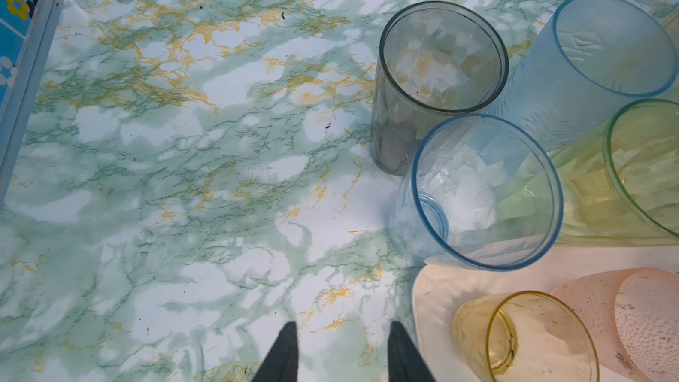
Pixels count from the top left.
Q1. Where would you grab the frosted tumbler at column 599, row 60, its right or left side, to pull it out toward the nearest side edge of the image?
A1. Right.

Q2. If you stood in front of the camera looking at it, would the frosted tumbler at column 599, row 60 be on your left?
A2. Yes.

